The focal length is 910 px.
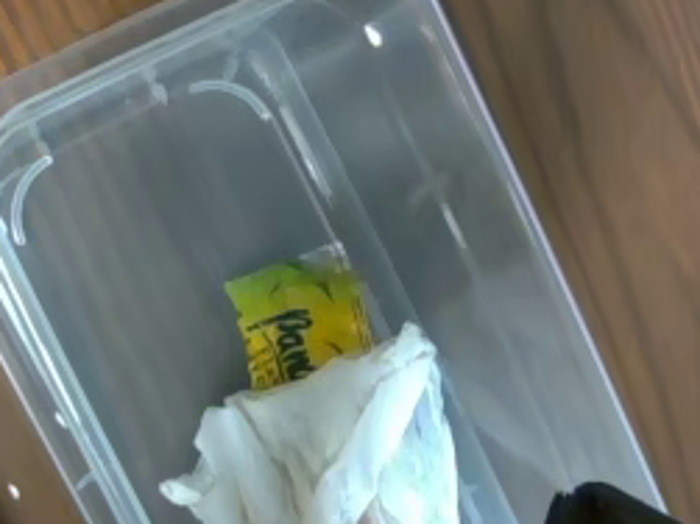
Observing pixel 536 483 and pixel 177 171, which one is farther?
pixel 536 483

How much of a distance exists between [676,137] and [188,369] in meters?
0.244

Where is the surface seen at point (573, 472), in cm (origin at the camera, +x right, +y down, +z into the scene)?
(8.8, 8.6, 40.5)

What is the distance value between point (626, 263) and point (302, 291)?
16.5 centimetres

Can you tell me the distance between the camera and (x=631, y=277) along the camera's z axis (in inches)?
16.57

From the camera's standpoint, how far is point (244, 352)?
1.098 feet

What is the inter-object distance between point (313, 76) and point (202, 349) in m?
0.111

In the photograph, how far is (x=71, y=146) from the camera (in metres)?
0.303

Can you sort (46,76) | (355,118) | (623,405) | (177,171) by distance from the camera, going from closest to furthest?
(46,76), (177,171), (355,118), (623,405)

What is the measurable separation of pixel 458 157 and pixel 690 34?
13.5 centimetres

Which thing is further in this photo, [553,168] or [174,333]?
[553,168]

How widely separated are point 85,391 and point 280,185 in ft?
0.342

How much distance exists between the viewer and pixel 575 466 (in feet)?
1.330

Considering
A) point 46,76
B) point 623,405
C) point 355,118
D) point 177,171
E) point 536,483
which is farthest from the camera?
point 623,405

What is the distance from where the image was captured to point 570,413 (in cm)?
40.3

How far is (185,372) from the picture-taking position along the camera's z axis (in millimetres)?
325

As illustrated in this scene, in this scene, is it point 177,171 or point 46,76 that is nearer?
point 46,76

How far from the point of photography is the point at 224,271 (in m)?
0.331

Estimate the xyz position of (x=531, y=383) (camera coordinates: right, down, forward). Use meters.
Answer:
(0.070, 0.049, 0.393)

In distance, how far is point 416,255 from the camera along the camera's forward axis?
367 mm

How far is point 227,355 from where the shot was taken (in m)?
0.332

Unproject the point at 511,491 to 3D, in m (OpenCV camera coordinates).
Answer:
(0.061, 0.091, 0.385)
